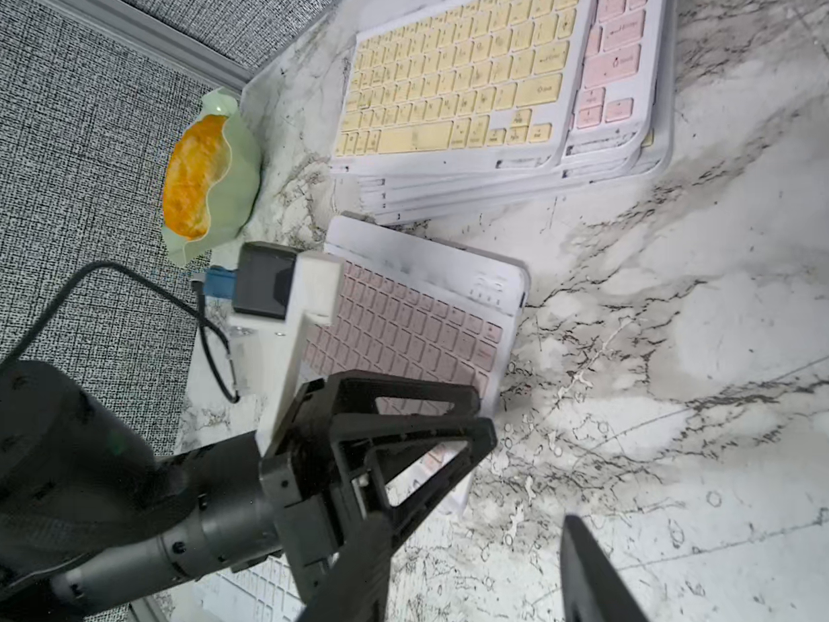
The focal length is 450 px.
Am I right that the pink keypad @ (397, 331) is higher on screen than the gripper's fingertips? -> yes
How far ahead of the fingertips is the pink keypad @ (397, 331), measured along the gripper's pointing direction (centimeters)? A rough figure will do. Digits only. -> 24
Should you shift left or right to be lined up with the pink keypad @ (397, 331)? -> left
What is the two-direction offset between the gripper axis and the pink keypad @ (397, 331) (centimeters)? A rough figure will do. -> 6 left, 10 down
